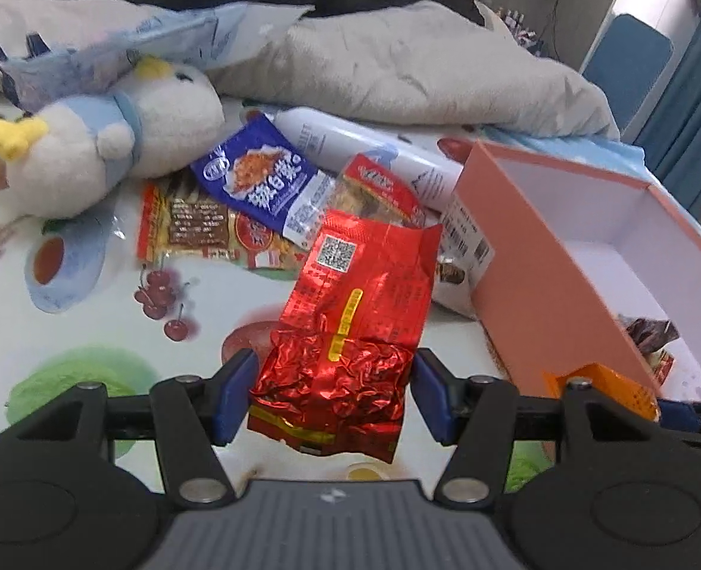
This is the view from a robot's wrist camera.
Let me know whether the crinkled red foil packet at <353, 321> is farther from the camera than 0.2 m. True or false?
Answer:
false
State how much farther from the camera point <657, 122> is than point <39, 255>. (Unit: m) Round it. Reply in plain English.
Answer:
1.71 m, approximately.
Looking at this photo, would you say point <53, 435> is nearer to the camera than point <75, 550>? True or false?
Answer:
false
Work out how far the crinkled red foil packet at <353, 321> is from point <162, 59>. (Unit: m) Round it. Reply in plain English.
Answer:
About 0.35 m.
